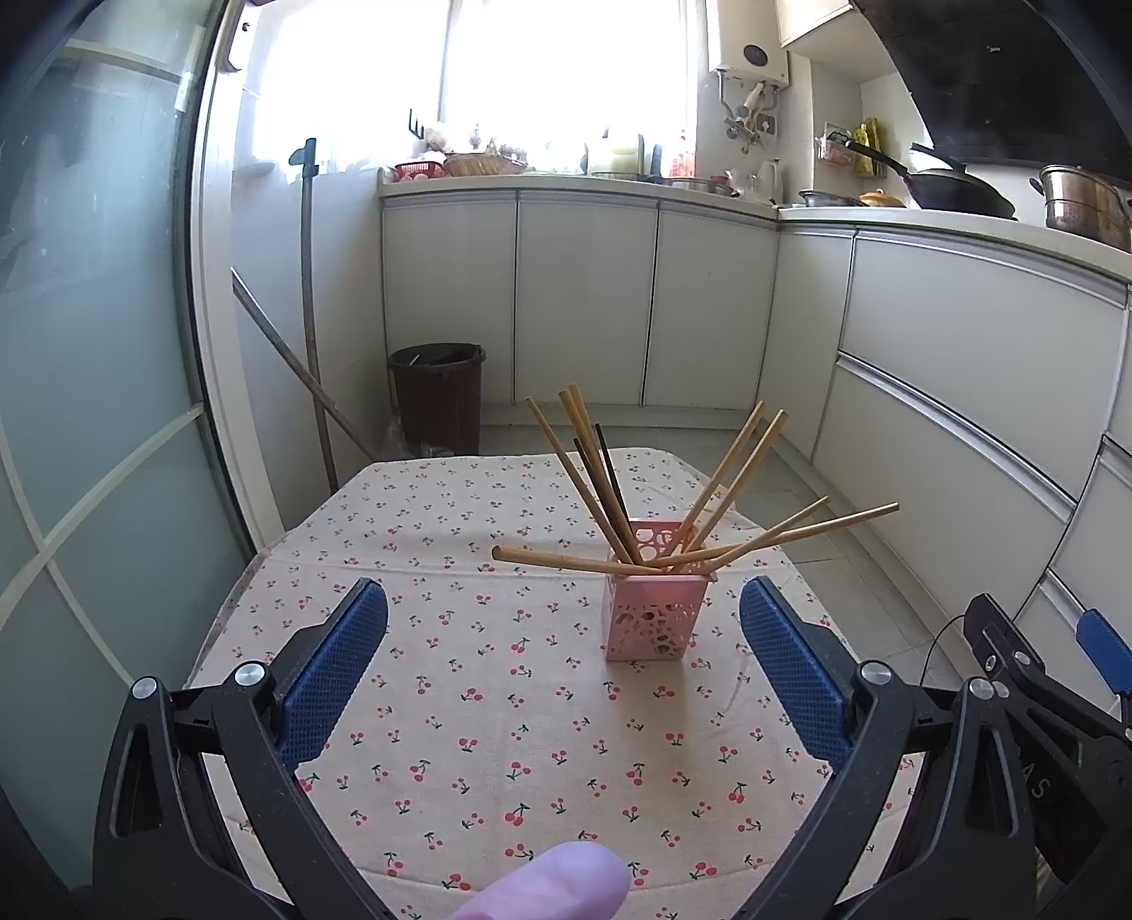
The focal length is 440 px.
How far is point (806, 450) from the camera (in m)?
1.087
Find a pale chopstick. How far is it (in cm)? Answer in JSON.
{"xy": [736, 449], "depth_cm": 33.8}
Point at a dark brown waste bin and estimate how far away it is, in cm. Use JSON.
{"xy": [438, 375], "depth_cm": 99.6}
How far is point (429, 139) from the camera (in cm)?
130.4
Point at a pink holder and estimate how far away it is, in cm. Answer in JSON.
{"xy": [650, 614], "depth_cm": 31.3}
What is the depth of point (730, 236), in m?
1.125
